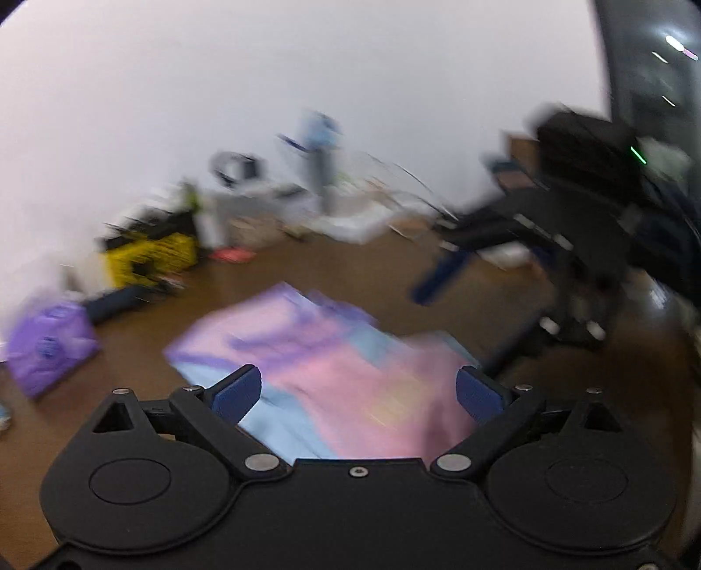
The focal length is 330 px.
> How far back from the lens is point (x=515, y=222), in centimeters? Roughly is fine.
21 cm
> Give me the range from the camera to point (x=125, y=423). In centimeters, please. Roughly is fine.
7 cm
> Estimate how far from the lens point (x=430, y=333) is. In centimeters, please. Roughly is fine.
32 cm
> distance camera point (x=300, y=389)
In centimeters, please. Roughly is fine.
26 cm
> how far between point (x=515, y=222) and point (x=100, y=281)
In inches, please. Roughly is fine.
25 in
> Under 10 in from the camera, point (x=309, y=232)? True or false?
false
